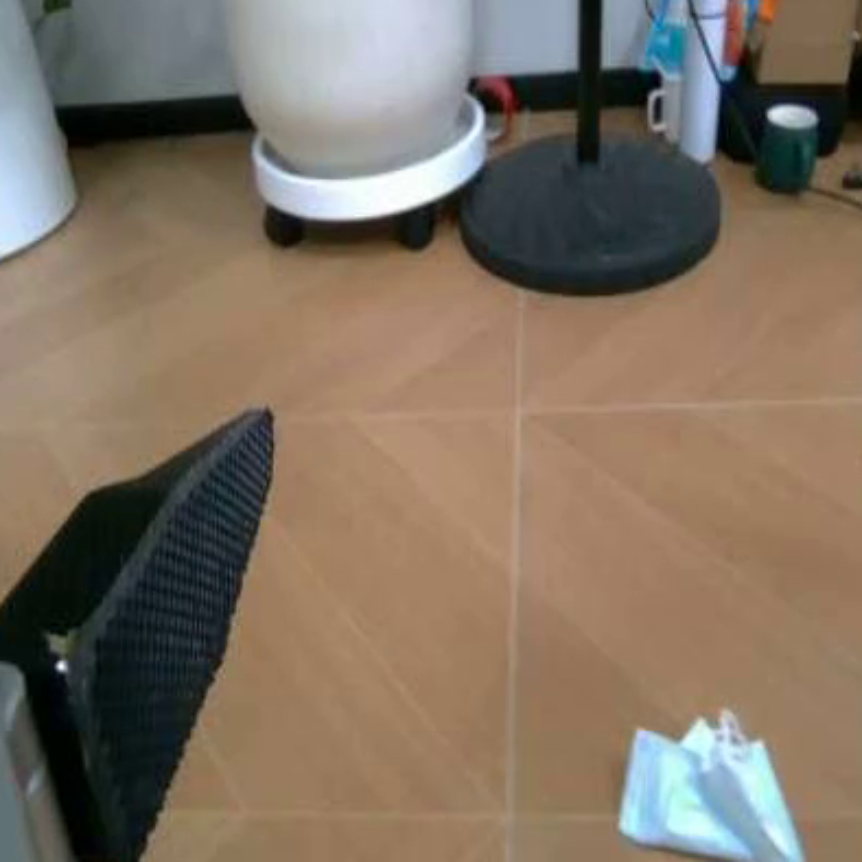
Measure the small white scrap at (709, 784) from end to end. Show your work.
Real size ~ 11.2 cm
Opposite edges: (630, 762), (785, 806)
Size in pixels = sqrt((785 - 630)**2 + (806 - 762)**2) = 161 px
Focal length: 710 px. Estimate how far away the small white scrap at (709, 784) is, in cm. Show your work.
Distance from the camera = focal length * real size / size in pixels = 710 * 11.2 / 161 = 49.4 cm
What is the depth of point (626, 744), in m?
0.570
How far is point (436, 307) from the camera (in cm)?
103.2
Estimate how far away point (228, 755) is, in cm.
58.3
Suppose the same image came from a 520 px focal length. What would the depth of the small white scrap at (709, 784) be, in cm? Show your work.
Distance from the camera = focal length * real size / size in pixels = 520 * 11.2 / 161 = 36.2 cm
